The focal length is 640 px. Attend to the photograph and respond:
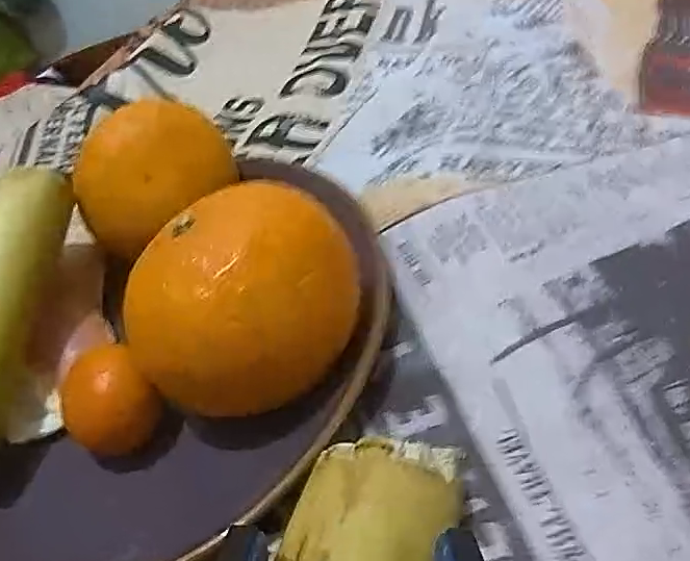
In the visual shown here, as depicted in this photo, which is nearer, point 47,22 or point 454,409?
point 454,409

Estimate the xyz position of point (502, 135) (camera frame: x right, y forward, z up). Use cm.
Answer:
(6.5, 26.2, 6.2)

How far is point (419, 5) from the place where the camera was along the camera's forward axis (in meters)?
0.401

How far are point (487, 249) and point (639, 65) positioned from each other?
6.84 inches

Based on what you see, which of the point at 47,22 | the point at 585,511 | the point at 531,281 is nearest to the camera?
the point at 585,511

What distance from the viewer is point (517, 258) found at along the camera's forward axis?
7.91 inches

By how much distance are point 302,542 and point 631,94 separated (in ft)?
0.850

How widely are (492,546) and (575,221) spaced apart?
11.7 centimetres

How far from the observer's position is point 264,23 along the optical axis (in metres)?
0.434

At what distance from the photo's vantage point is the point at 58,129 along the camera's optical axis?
1.264 ft

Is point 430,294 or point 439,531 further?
point 430,294

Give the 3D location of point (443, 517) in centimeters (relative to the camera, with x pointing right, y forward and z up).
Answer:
(2.0, 12.1, -4.7)

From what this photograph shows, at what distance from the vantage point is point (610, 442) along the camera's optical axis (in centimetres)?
15.1

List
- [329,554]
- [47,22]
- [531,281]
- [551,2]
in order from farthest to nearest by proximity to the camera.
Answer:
1. [47,22]
2. [551,2]
3. [531,281]
4. [329,554]

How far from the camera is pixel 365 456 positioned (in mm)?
127

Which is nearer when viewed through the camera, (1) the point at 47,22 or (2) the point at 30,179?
(2) the point at 30,179

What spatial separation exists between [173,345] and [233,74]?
289mm

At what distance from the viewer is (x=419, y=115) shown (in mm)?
313

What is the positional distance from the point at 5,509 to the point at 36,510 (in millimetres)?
14

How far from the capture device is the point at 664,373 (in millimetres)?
161

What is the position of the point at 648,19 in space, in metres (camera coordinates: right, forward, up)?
(0.179, 0.336, 0.164)

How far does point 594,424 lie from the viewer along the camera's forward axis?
0.156 m

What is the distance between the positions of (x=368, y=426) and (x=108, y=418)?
75 mm
